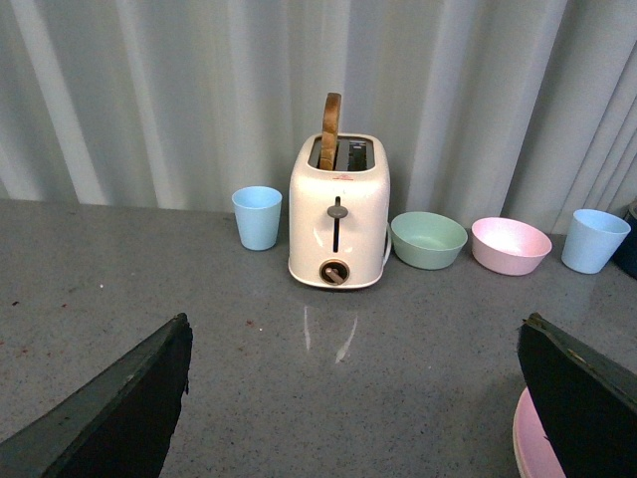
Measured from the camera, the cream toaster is 47.2 cm away.
